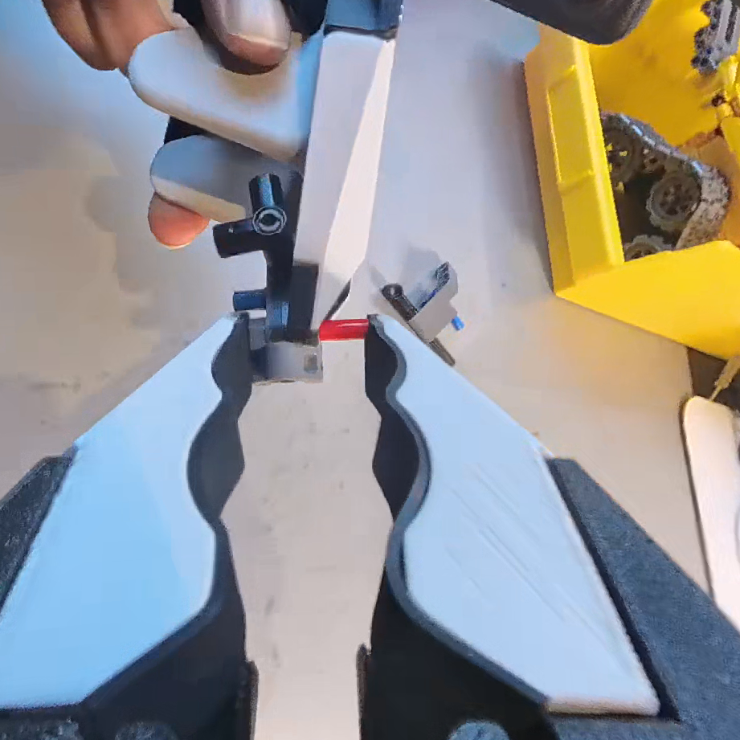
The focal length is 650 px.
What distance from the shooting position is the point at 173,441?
3.70 inches

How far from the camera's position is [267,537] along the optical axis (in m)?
0.245

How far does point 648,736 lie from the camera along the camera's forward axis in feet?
0.203

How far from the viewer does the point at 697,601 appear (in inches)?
2.99

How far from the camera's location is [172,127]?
18.2cm

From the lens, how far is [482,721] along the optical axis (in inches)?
2.62

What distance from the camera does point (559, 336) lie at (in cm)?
41.8

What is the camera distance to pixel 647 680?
0.067 meters
